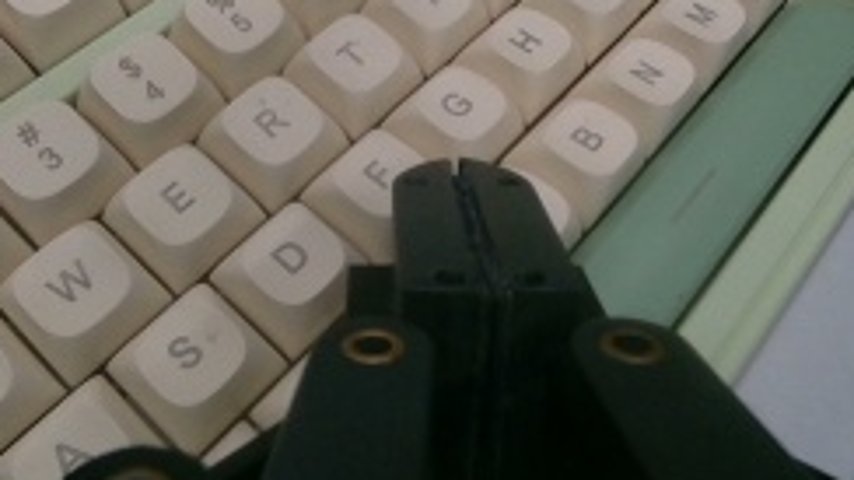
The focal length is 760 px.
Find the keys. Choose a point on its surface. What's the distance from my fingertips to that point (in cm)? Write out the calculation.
Where the fingertips would meet: at (439, 233), depth ≈ 11.4 cm
Keys: at (159, 92), depth ≈ 11.8 cm
Forward = object depth − fingertip depth = 11.8 − 11.4 = 0.4 cm
Right of the fingertips ≈ -4.3 cm
Down from the fingertips ≈ -2.2 cm
Straight-line distance = √(forward² + right² + down²) = √(0.4² + (-4.3)² + (-2.2)²) = 4.8 cm
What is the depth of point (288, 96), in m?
0.122
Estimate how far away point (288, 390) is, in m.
0.102
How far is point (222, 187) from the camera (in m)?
0.114
